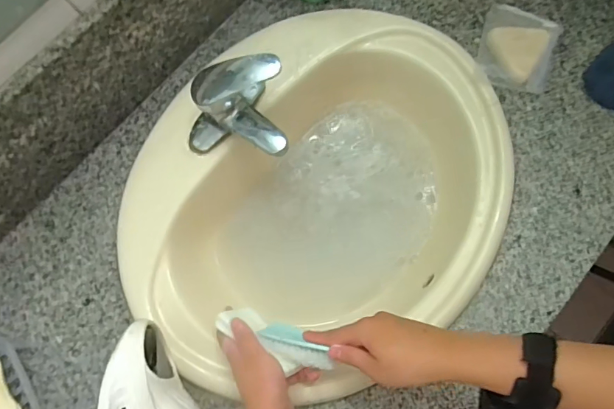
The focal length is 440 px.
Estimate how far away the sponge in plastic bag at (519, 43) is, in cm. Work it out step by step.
Opposite edges: (525, 11), (502, 86)
Physical size ≈ 10.7 cm
Apparent size = √((525 − 502)² + (86 − 11)²) = 78 px
Distance = focal length × physical size / apparent size = 440 × 10.7 / 78 = 60.4 cm
